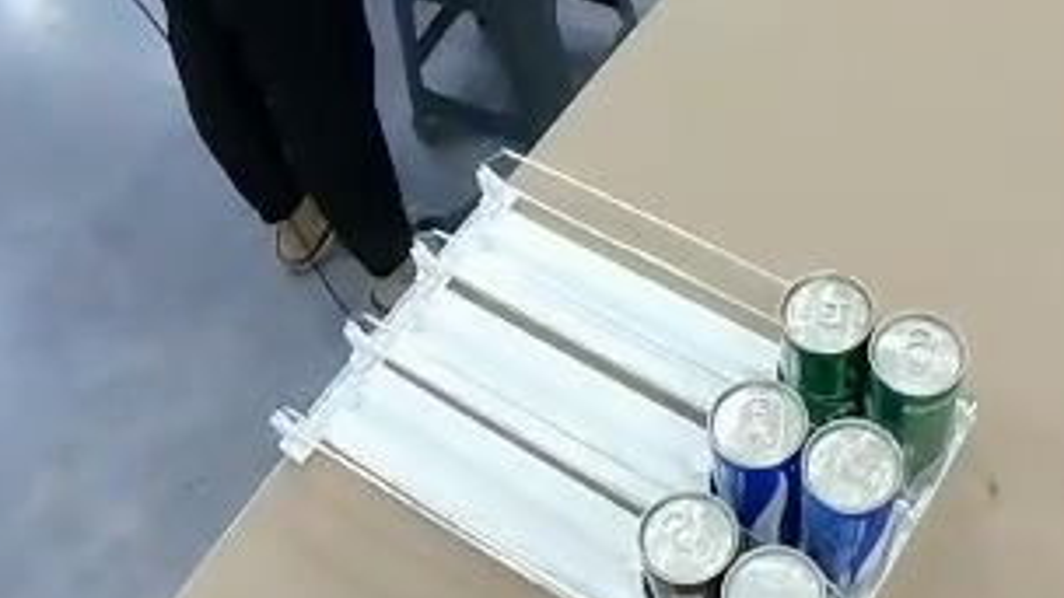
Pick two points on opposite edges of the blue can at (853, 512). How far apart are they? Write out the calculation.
True span ≈ 4.6 cm
Opposite edges: (803, 512), (894, 512)
Span in the image = 894 − 803 = 91 px
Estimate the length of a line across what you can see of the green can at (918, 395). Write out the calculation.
True span ≈ 4.6 cm
Opposite edges: (869, 395), (957, 395)
Span in the image = 957 − 869 = 88 px
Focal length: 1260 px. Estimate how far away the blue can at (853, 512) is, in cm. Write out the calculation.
Distance from the camera = focal length × true span ÷ span in the image = 1260 × 4.6 ÷ 91 = 63.7 cm
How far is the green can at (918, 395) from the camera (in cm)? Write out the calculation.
Distance from the camera = focal length × true span ÷ span in the image = 1260 × 4.6 ÷ 88 = 65.9 cm
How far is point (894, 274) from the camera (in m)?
0.845
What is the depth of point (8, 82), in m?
2.306
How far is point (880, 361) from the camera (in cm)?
65.0
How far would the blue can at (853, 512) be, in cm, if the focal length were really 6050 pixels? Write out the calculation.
Distance from the camera = focal length × true span ÷ span in the image = 6050 × 4.6 ÷ 91 = 305.8 cm
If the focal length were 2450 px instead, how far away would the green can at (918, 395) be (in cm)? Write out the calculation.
Distance from the camera = focal length × true span ÷ span in the image = 2450 × 4.6 ÷ 88 = 128.1 cm
